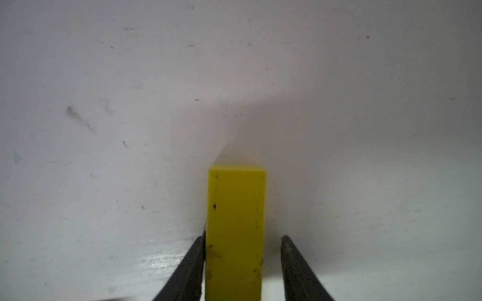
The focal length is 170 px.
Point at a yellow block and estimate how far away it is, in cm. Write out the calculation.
Location: (235, 226)
Edges: (206, 232), (263, 234)
Size in pixels = sqrt((263 - 206)**2 + (234 - 232)**2) = 57 px
Real size ~ 2.4 cm
Distance from the camera = focal length * real size / size in pixels = 170 * 2.4 / 57 = 7.2 cm
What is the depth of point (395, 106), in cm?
9.2
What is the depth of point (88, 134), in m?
0.085
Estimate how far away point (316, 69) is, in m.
0.089
